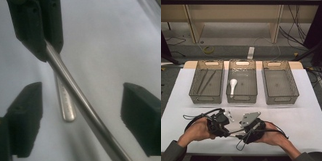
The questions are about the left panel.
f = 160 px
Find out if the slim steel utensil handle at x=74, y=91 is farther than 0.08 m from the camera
yes
